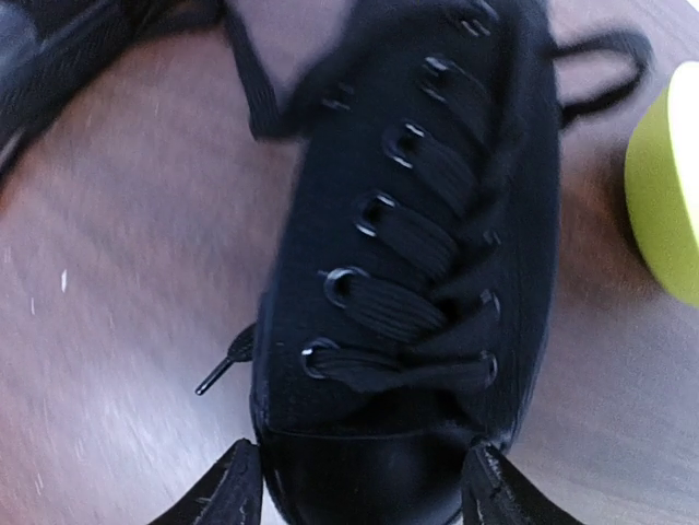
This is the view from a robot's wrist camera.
Roughly how much farther back than the surface at [442, 459] is the surface at [642, 306]? Use a full sentence. The surface at [642, 306] sits deeper in the scene than the surface at [442, 459], by 2.0 in.
Please report the distance between the lens and the surface at [336, 436]. Use a full sentence. As far as I can tell, the surface at [336, 436] is 3.1 in from the camera.
distance from camera to the surface at [281, 67]? Use a full sentence. Measured from the camera, the surface at [281, 67] is 5.0 in away.
the depth at the surface at [609, 115]? Use a full sentence. Seen from the camera, the surface at [609, 115] lies at a depth of 5.6 in.
distance from camera to the surface at [590, 190]? Use a full sentence. Measured from the camera, the surface at [590, 190] is 5.3 in away.
How far is the surface at [140, 131] from me, looking through this camera? Use a full sentence. The range from the camera to the surface at [140, 131] is 4.7 in.
The surface at [140, 131] is how far from the surface at [442, 459]? Use a full sentence. The actual distance between the surface at [442, 459] and the surface at [140, 131] is close to 5.8 in.
